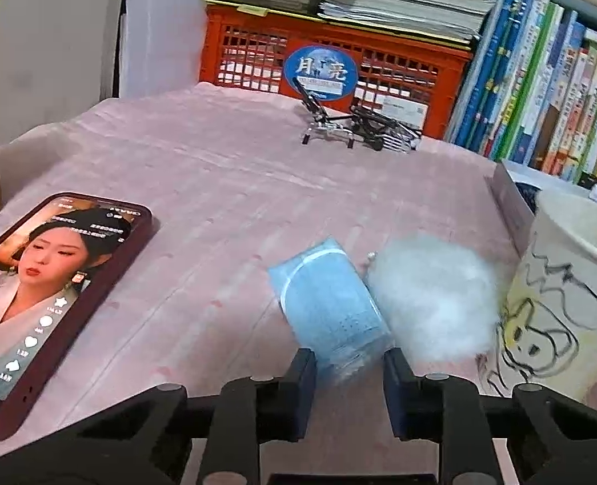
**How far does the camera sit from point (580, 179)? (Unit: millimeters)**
approx. 556 mm

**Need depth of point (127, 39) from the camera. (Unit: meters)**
approx. 0.454 m

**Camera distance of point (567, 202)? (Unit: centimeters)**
approx. 16.3 cm

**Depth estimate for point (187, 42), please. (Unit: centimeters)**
approx. 55.8 cm

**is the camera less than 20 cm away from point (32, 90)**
no

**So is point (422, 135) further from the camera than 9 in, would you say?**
yes

